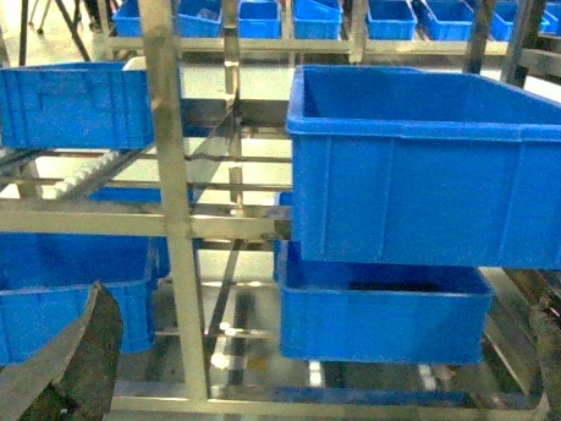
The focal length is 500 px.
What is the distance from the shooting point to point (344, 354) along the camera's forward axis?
3.328 feet

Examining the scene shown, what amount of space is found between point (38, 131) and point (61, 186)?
236mm

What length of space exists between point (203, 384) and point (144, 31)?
0.633 m

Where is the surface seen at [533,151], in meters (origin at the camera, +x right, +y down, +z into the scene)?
(0.268, -0.063, 0.518)

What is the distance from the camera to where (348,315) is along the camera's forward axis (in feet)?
3.226

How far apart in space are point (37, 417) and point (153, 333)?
1041 mm

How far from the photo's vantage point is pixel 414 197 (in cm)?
54.3

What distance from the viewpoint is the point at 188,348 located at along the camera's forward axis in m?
0.882

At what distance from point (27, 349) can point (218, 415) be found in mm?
478

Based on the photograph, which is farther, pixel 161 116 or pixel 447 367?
pixel 447 367

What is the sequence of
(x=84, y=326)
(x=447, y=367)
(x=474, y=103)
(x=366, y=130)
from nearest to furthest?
(x=84, y=326)
(x=366, y=130)
(x=474, y=103)
(x=447, y=367)

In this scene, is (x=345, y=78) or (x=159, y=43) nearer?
(x=159, y=43)

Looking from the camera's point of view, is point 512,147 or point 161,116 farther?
point 161,116

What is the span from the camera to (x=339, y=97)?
944 mm

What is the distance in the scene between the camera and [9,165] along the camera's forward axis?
3.368ft

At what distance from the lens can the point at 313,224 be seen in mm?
562

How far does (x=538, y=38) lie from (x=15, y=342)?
1.347 m

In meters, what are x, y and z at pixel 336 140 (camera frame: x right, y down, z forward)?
(0.058, -0.073, 0.511)

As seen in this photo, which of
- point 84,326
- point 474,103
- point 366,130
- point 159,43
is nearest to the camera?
point 84,326

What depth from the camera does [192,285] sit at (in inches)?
31.93

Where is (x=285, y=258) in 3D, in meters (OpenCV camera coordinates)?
(0.011, 0.107, 1.102)

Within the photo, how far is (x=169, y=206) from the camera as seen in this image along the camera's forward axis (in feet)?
2.333

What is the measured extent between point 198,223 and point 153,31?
27.3cm
